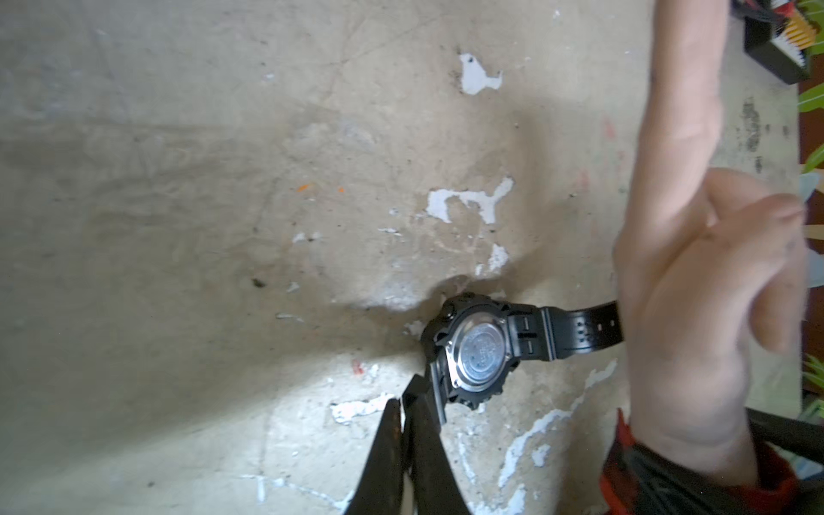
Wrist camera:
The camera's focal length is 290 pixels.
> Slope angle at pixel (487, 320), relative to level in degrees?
about 13 degrees
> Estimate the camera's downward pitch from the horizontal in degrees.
about 64 degrees
